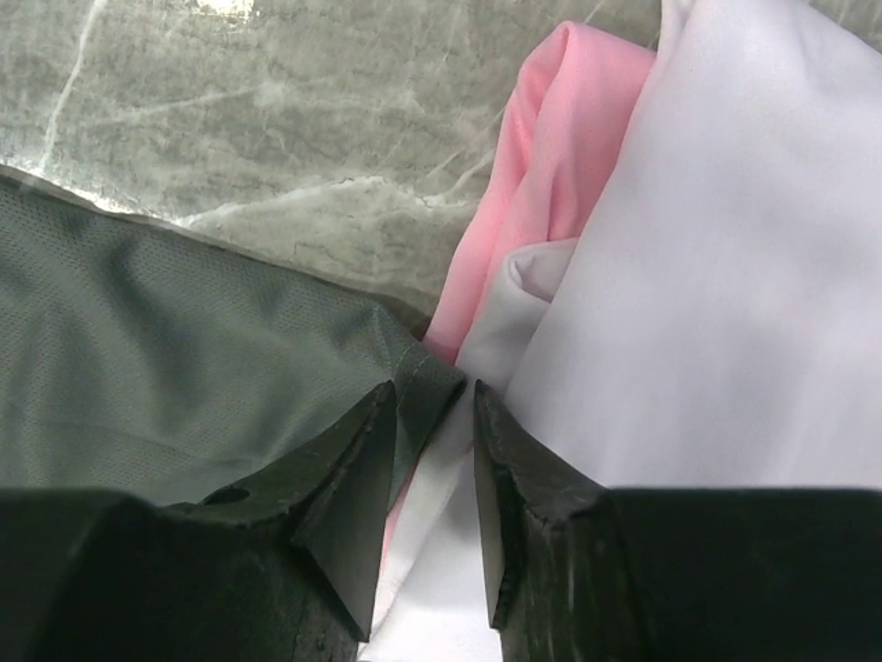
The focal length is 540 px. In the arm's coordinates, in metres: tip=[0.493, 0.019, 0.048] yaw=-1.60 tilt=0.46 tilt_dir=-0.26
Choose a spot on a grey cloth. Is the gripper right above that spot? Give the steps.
Grey cloth: at (170, 362)
Spot straight below the gripper: (431, 388)
Error right in the picture ≈ -0.082 m
Error up in the picture ≈ -0.002 m
Picture right, in the arm's axes = (cos(yaw), sin(yaw)) = (cos(-1.60), sin(-1.60)) = (-0.029, -1.000)
Picture up, in the arm's axes = (-sin(yaw), cos(yaw)) = (1.000, -0.029)
Move = error right × picture right + error up × picture up = -0.082 × (-0.029, -1.000) + (-0.002) × (1.000, -0.029) = (0.000, 0.082) m
Target = tip + move = (0.493, 0.019) + (0.000, 0.082) = (0.493, 0.101) m
Distance to move = √(0.000² + 0.082²) = 0.082 m
Lined up (within 0.02 m)? 0.082 ≥ 0.02, so no
